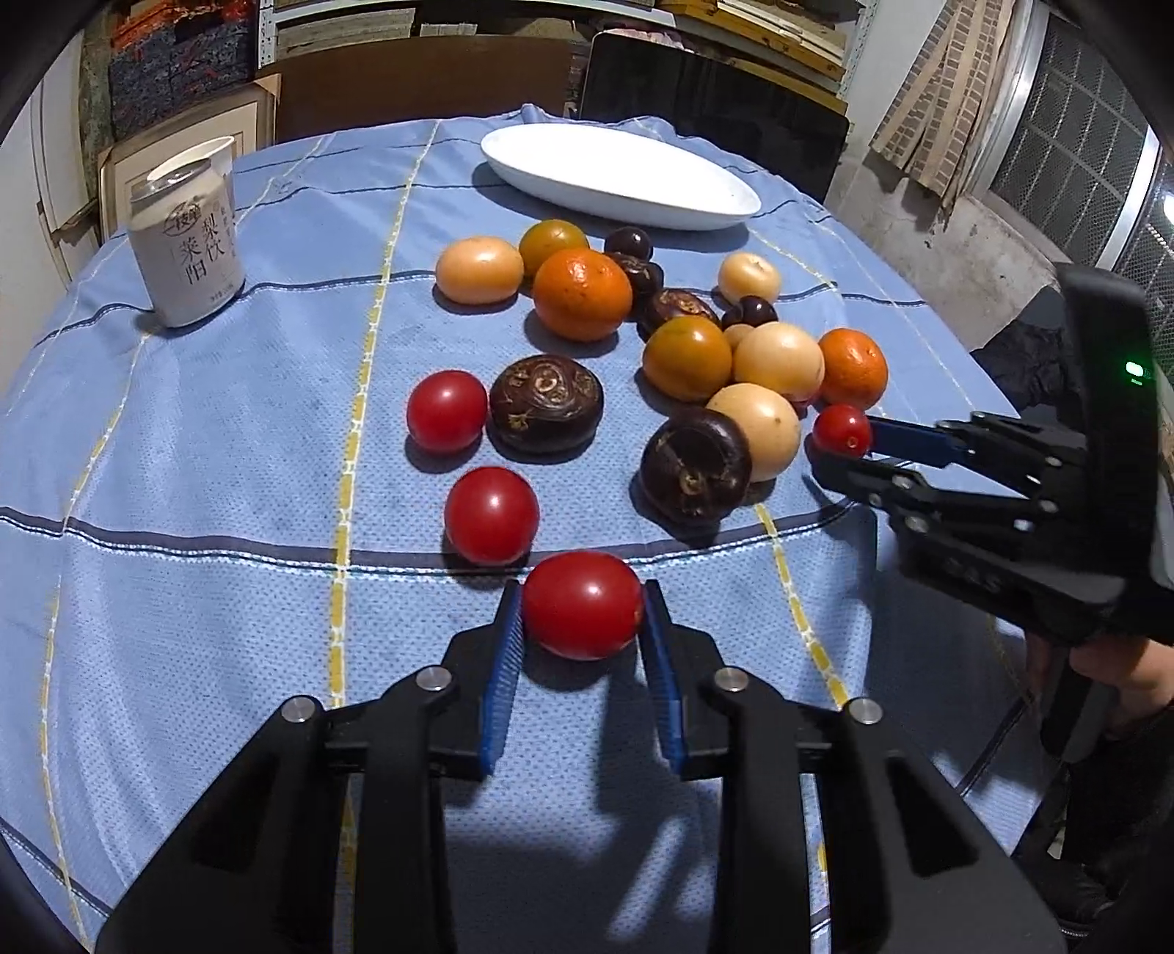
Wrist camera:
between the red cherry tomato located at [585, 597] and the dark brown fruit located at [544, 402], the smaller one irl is the red cherry tomato.
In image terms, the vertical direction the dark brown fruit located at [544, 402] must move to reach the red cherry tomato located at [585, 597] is down.
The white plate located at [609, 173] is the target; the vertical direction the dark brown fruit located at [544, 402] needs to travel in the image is up.
